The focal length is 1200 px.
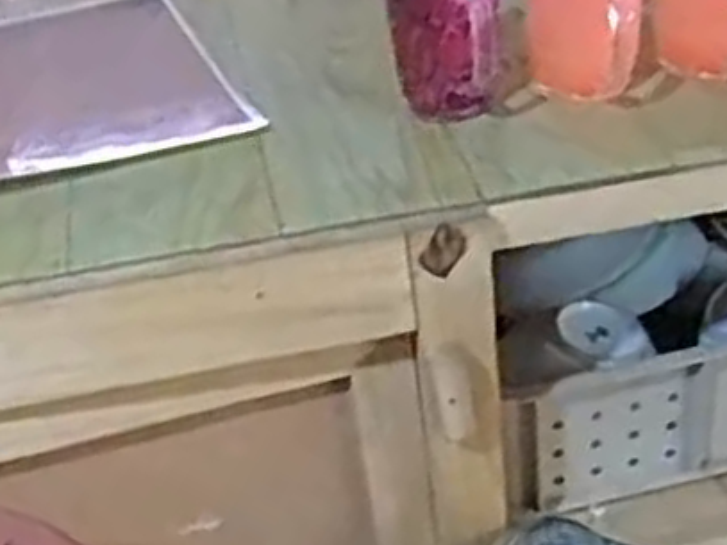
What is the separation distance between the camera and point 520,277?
1046 millimetres

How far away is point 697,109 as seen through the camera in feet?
2.599

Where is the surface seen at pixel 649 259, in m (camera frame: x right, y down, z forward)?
(0.251, -0.011, 1.044)

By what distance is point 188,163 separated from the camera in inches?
30.27

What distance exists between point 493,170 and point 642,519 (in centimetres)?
33.4

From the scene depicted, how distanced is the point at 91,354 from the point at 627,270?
0.507 meters

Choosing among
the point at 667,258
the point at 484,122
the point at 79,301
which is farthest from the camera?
the point at 667,258

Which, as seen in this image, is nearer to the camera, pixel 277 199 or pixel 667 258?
pixel 277 199

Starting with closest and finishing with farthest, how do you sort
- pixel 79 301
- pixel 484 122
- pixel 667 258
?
pixel 79 301 → pixel 484 122 → pixel 667 258

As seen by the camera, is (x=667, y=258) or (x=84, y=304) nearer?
(x=84, y=304)

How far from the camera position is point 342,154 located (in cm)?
78.3

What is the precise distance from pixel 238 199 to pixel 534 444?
29.9 cm

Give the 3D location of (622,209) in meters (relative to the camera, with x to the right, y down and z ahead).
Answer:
(0.161, -0.039, 0.740)

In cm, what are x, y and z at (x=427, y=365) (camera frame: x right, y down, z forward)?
(4.1, 5.9, 76.1)

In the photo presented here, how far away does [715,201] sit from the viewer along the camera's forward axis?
0.752 meters

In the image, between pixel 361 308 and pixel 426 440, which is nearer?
pixel 361 308

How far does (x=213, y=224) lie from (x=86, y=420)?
5.88 inches

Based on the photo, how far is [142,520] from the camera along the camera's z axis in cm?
84.2

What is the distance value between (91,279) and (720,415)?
0.499 meters

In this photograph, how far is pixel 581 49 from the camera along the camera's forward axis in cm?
78.6

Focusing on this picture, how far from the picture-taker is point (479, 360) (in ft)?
2.530

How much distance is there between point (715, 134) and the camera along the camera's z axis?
0.758m

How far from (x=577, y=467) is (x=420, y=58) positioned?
34.7 centimetres
